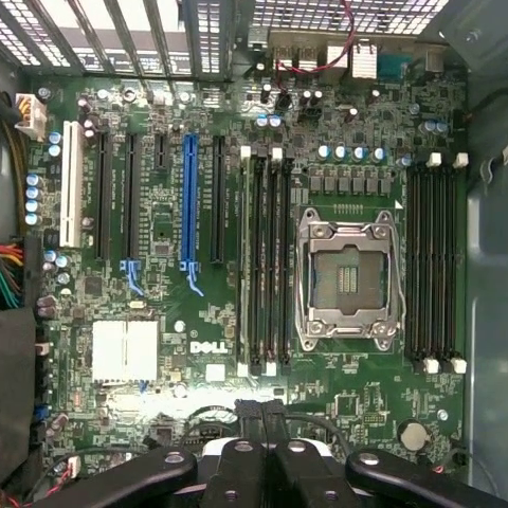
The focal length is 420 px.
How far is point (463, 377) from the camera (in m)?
0.314
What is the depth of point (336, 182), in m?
0.308
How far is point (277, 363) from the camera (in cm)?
30.3
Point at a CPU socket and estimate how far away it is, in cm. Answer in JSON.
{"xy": [348, 283], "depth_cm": 30.7}
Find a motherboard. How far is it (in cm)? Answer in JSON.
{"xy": [254, 237], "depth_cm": 30.5}
